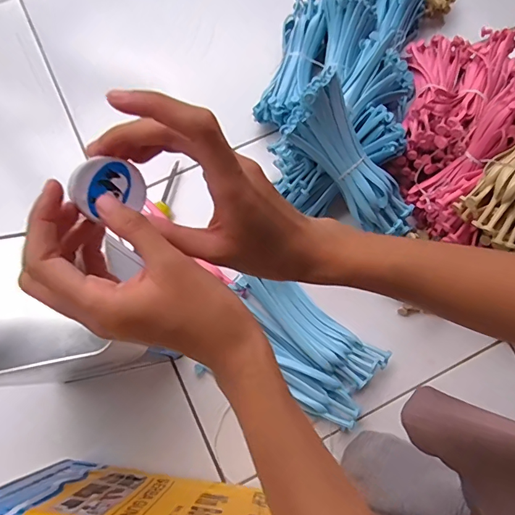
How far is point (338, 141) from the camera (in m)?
0.492
